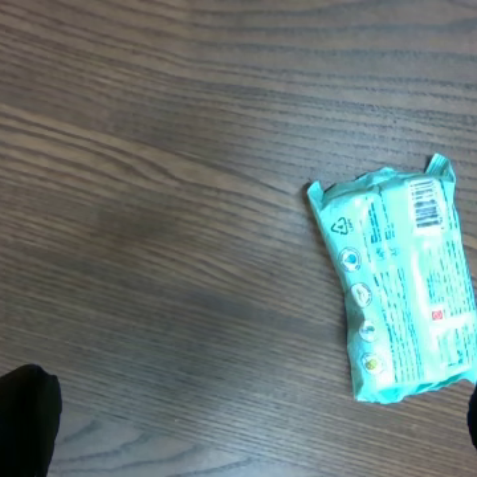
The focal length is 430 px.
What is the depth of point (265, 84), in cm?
23.6
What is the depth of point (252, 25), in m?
0.233
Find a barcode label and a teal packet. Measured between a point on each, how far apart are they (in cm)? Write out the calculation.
Barcode label: pixel (423, 190), depth ~ 22.4 cm
Teal packet: pixel (387, 217), depth ~ 22.3 cm
Gap across the image ~ 2.4 cm
Depth gap = 22.4 - 22.3 = 0.1 cm
Straight-line distance = sqrt(gap across the image**2 + depth gap**2) = sqrt(2.4**2 + 0.1**2) = 2.4 cm
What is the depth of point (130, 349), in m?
0.249
